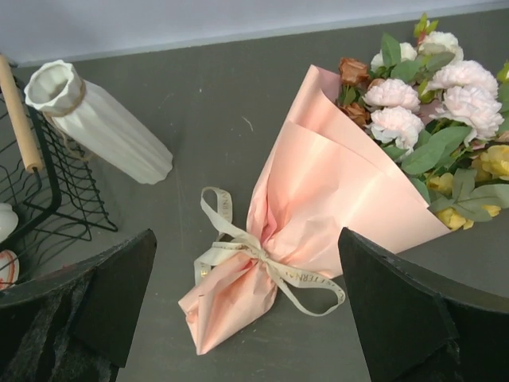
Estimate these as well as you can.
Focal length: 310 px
Input: If the yellow peony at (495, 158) is tapped gently on its left side as the camera sees it, so it shifts a bit, are the bouquet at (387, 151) and the yellow peony further apart or closer together afterwards?
Output: Further apart.
Input: Would pushing the bouquet to the left, as seen from the camera, move it toward the yellow peony?
Output: No.
Input: Were the white vase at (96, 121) exchanged with an item placed at the very middle of the picture, in which direction, left or right, would the white vase be carried?
Output: Right.
